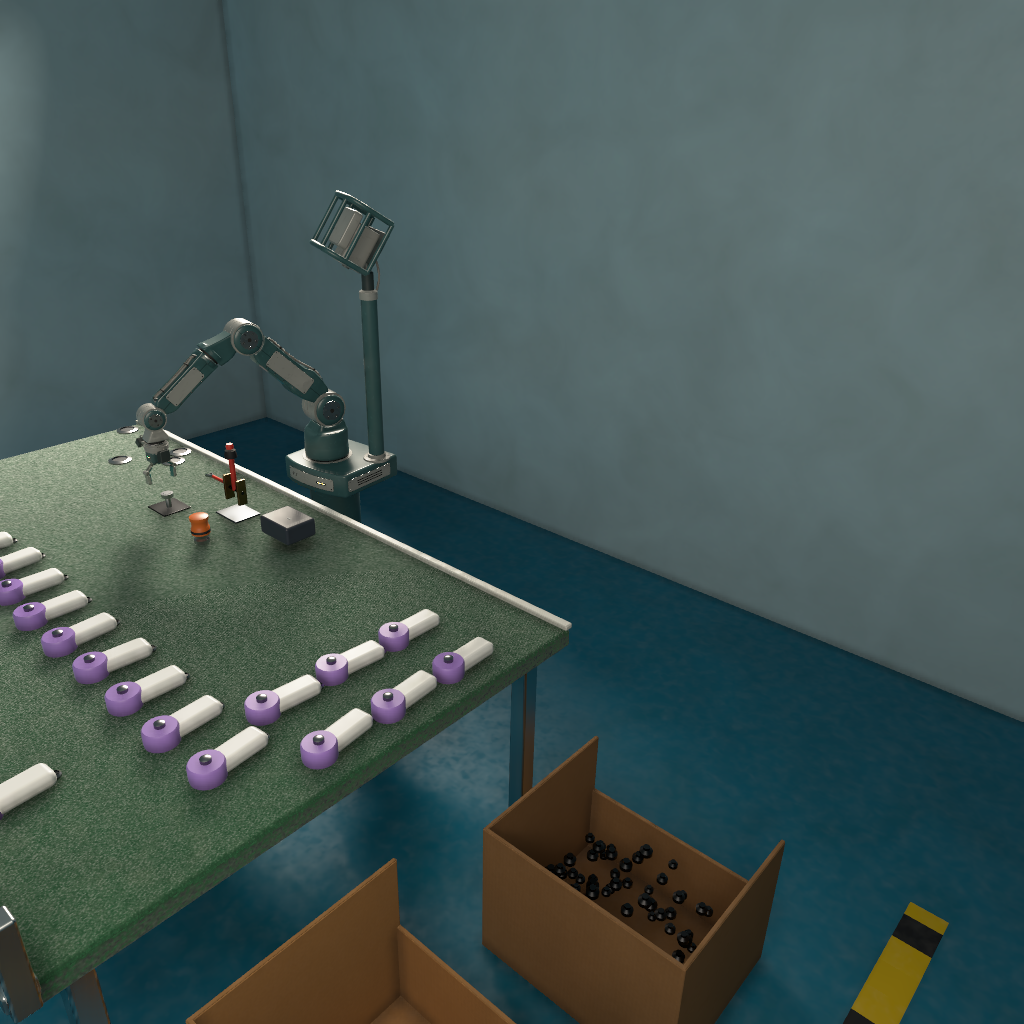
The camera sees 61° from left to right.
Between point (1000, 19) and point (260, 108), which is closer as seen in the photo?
point (1000, 19)

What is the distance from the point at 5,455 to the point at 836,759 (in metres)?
4.233

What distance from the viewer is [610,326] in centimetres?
368.8

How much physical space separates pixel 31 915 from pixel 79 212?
4059 mm

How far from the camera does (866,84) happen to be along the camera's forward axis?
9.020ft

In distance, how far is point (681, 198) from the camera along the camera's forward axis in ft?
10.789

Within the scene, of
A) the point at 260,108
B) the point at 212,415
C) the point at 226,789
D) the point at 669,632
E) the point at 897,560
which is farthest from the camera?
the point at 212,415

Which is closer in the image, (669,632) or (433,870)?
(433,870)

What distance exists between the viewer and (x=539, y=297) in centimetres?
389.2

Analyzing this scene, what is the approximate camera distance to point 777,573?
3530 millimetres

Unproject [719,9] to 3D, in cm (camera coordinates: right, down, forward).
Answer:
(70.9, -171.8, 297.6)

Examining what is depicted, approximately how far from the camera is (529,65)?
3545 mm

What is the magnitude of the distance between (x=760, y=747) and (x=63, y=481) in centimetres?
246.9

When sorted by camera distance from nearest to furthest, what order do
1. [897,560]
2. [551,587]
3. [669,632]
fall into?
[897,560]
[669,632]
[551,587]

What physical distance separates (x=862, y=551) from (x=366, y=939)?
7.419 feet

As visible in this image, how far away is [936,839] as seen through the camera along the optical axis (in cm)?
256.8

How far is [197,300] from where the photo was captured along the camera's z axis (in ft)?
16.747

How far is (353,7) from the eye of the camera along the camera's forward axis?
4078mm

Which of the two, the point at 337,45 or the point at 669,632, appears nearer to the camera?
the point at 669,632

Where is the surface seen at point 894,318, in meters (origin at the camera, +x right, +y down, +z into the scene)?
(1.282, -0.649, 2.917)

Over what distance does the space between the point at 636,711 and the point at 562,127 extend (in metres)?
2.324

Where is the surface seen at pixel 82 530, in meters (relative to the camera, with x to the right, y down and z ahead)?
(-1.256, 0.054, 2.545)

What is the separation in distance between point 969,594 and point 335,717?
2325mm
